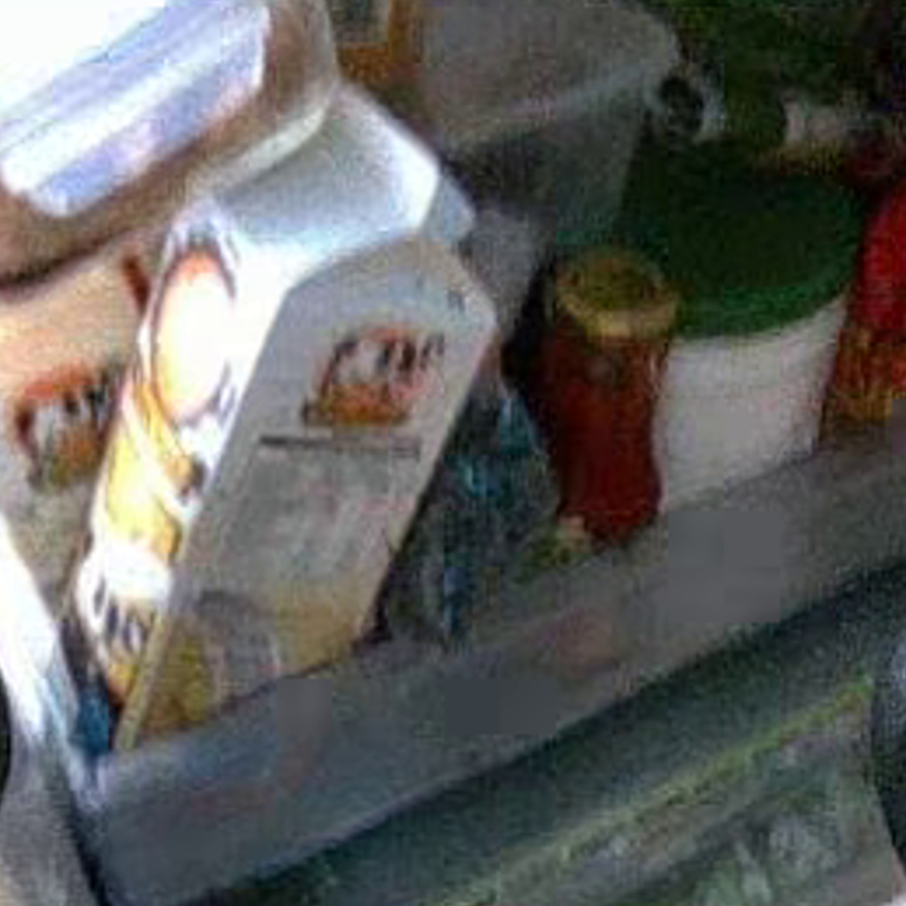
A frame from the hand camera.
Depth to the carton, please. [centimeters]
37.6 cm
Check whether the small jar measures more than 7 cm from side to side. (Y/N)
N
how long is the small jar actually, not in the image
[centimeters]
9.4 cm
